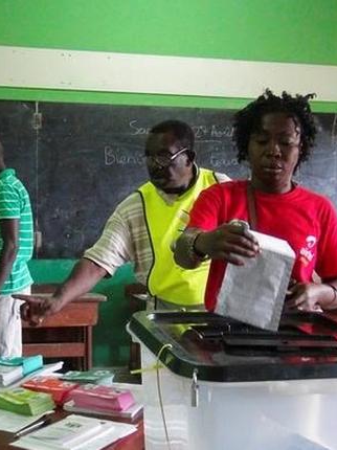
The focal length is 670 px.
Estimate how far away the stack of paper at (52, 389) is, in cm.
192.5
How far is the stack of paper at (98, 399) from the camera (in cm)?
182.9
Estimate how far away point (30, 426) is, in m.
1.699
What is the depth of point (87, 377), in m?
2.079
